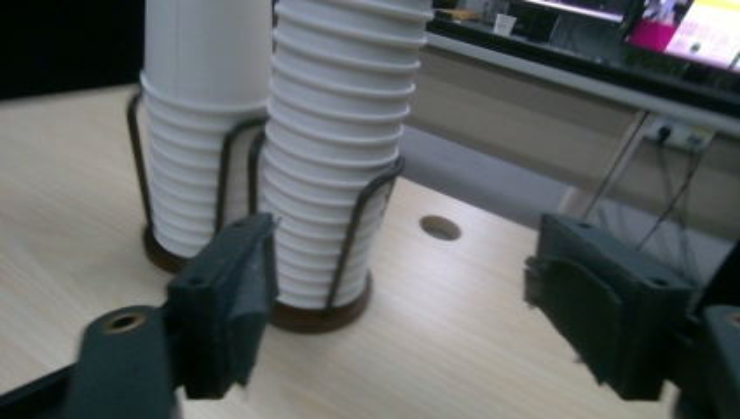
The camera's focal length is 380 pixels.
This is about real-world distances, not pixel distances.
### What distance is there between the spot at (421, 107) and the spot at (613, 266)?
1.602 meters

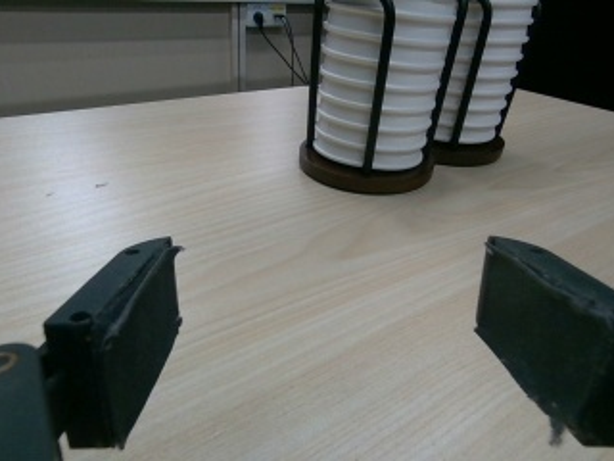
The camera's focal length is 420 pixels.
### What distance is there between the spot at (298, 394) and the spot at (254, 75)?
1.692 meters

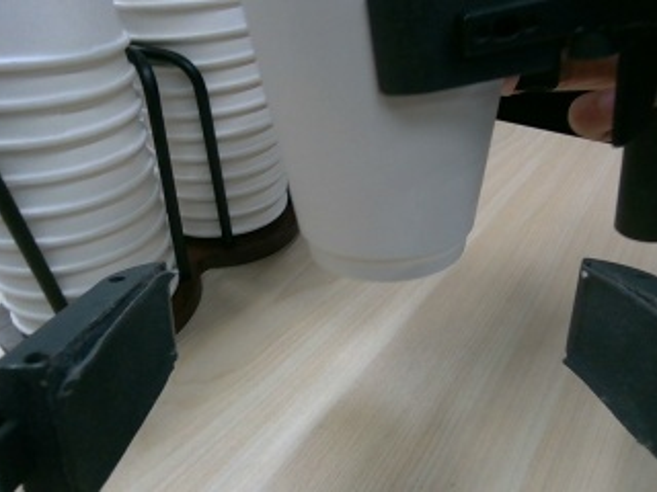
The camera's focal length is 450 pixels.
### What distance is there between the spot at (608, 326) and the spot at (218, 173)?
0.214 meters

